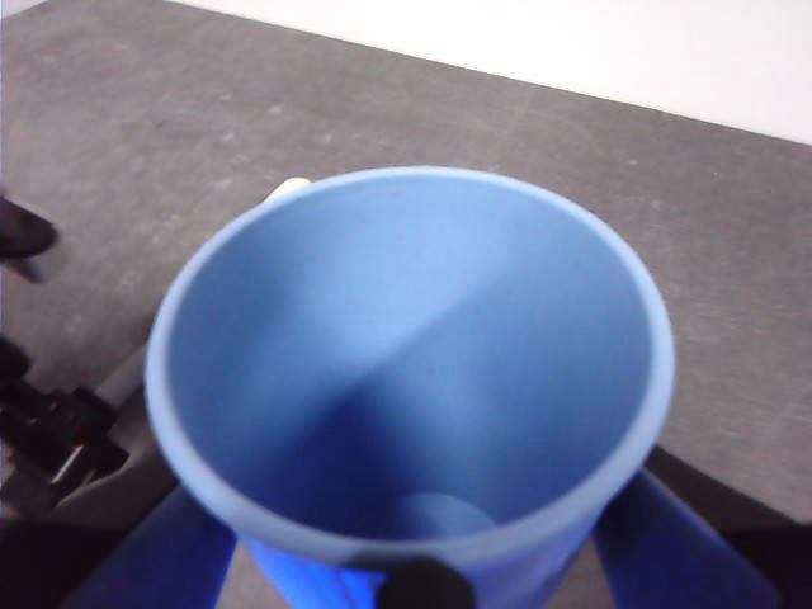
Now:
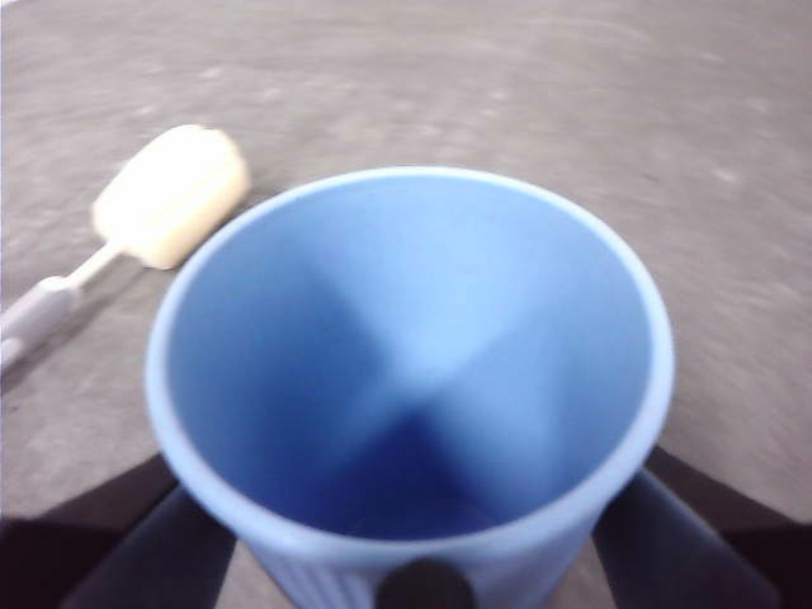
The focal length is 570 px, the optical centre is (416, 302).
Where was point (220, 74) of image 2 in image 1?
[283, 113]
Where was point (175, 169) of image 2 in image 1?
hidden
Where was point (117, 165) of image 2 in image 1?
[220, 184]
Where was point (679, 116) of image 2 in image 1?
[608, 205]
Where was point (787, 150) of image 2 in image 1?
[667, 239]
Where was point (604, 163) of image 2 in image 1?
hidden
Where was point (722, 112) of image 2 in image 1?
[634, 206]
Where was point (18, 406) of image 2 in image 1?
hidden
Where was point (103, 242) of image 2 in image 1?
hidden
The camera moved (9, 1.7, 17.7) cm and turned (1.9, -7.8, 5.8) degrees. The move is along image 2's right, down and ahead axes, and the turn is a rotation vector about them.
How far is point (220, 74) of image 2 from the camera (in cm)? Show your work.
In image 1: (283, 113)
Lens distortion: small
Without the rotation = (283, 113) rotated by (-1.9, 7.8, -5.8) degrees = (347, 148)
Shift in x = 347 - 220 = 127 px
Pixels from centre = 347 - 416 = -69 px
Depth = (focal length × move right - pixels from centre × move ahead) / shift = (570 × 9 - (-69) × 17.7) / 127 = (5130 - (-1221.3)) / 127 = 6351.3 / 127 = 50.0 cm
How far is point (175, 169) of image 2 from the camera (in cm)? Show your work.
In image 1: hidden, so can't triangulate
Depth by eye ≈ 30.1 cm
